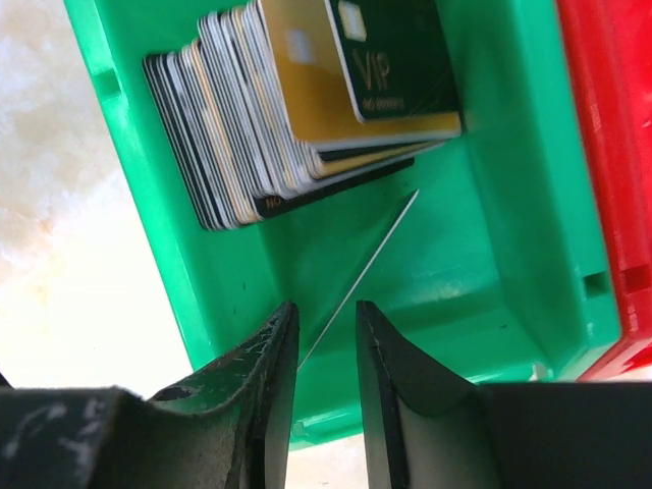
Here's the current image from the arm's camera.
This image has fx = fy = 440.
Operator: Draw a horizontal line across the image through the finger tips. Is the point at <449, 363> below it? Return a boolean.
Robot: True.
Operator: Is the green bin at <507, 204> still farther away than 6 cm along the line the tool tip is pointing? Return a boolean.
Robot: false
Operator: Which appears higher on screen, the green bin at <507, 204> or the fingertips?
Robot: The green bin at <507, 204> is higher in the picture.
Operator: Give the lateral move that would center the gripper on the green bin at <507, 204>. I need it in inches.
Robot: Should be 2.4 in right.
